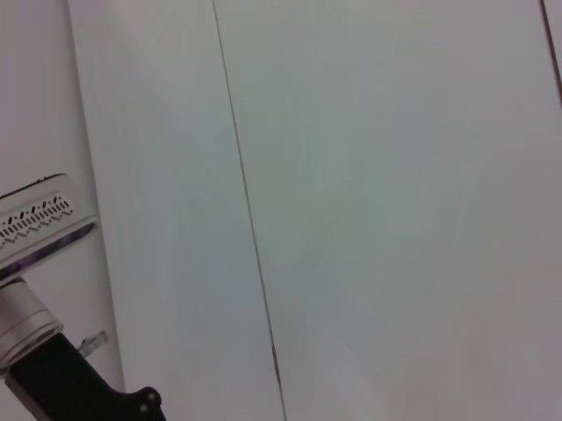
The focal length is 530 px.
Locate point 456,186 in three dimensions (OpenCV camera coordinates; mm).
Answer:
(138, -21, 437)

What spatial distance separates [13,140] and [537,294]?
0.82 metres

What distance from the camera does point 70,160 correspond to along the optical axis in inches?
37.23

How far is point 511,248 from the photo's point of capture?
16.12 inches

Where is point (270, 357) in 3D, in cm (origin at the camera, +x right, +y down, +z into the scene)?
(-1.9, 16.9, 61.9)

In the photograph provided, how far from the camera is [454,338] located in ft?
1.48

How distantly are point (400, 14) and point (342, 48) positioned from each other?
69mm

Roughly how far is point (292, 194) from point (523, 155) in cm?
24.6

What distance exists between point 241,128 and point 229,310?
0.750 feet

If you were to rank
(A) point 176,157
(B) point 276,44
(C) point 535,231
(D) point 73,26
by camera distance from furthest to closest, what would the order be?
(D) point 73,26 > (A) point 176,157 > (B) point 276,44 > (C) point 535,231

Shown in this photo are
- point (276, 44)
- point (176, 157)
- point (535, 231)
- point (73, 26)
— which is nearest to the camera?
point (535, 231)

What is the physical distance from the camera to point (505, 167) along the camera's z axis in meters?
0.41

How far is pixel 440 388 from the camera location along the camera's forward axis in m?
0.47

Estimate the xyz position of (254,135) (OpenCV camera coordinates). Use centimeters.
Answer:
(-3.8, -8.8, 61.1)

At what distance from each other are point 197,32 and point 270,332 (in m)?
0.38

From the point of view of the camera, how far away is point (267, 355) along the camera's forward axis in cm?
62.5

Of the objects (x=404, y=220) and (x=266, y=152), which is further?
(x=266, y=152)

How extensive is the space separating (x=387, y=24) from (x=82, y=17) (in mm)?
631

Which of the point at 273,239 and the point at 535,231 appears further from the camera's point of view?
the point at 273,239

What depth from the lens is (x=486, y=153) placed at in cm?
41.6

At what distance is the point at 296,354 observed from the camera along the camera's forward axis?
1.934 ft

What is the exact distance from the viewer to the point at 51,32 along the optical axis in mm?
942

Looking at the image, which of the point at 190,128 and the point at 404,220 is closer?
the point at 404,220
